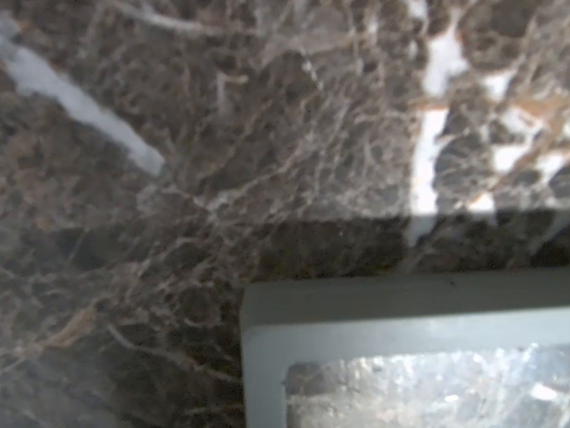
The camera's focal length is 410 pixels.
Q1. Range to the spot at pixel (299, 19)?
A1. 7.8 centimeters

Q2. What is the distance between the camera and the spot at pixel (488, 217)?
A2. 8.8 centimeters

Q3. Estimate the camera's range to the spot at pixel (58, 284).
A3. 8.3 centimeters

